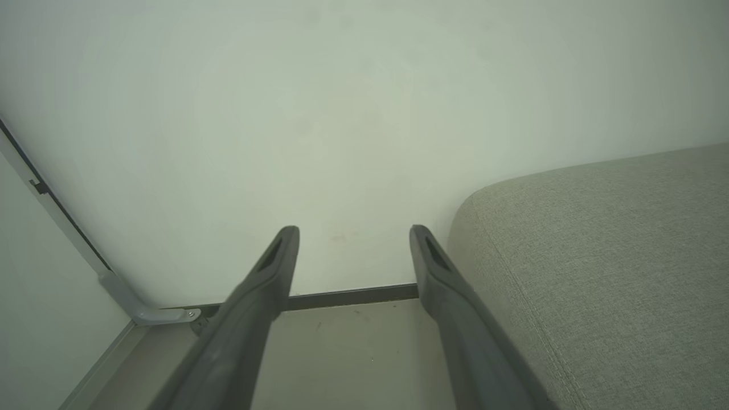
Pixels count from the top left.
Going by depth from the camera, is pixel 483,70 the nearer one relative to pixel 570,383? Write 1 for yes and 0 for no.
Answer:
0
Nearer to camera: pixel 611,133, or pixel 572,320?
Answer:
That would be pixel 572,320.
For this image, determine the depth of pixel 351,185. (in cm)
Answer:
Maybe 57.1 centimetres.
